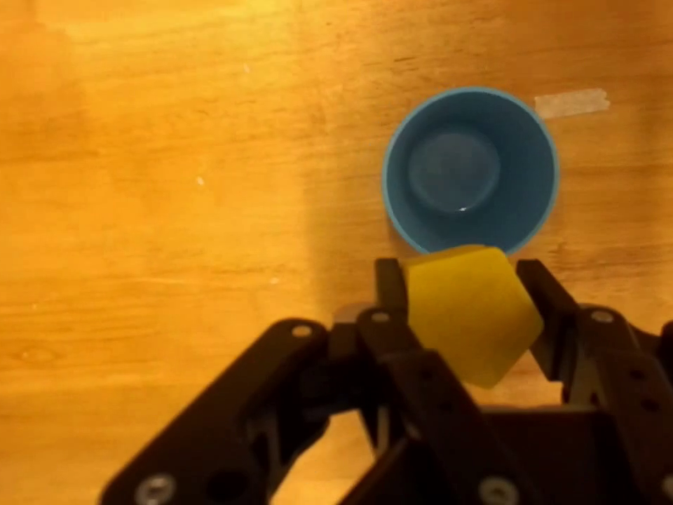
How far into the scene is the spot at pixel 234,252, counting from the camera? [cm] 31.9 centimetres
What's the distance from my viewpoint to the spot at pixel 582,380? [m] 0.108 metres
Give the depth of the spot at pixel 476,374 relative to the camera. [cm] 13.9 centimetres
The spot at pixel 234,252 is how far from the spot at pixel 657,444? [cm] 26.9 centimetres
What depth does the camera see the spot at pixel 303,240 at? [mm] 310 millimetres
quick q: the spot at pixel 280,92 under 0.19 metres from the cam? Nope
